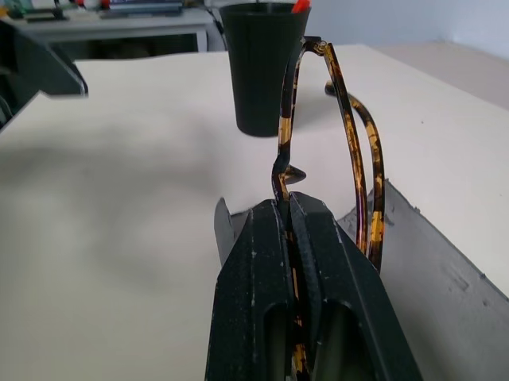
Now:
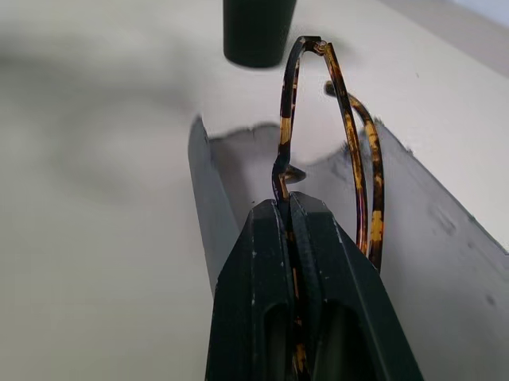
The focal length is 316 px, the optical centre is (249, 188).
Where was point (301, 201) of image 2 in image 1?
on the gripper
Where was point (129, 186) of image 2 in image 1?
[163, 267]
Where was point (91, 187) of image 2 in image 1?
[131, 270]
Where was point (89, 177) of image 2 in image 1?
[129, 260]
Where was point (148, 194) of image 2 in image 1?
[180, 273]
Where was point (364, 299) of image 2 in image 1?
on the gripper
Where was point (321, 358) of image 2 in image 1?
on the gripper
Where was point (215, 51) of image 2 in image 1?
[232, 128]
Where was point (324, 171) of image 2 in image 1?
hidden
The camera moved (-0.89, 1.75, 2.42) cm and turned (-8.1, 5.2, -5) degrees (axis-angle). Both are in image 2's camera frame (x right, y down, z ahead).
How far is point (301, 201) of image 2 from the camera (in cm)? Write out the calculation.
In image 1: it moves with the camera, so can't triangulate
Estimated depth ≈ 8.3 cm
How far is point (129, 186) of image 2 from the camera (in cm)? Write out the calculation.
In image 1: (163, 267)
Lens distortion: small
With the camera's turn undone = (163, 267) rotated by (8.1, -5.2, 5) degrees = (129, 214)
Parallax in y = 214 - 186 = 28 px
Pixels from centre = 214 - 188 = 26 px
Depth = (focal length · move down - pixels from centre · move ahead) / parallax = (316 · 1.75 - 26 · 2.42) / 28 = (553 - 62.92) / 28 = 490.08 / 28 = 17.5 cm
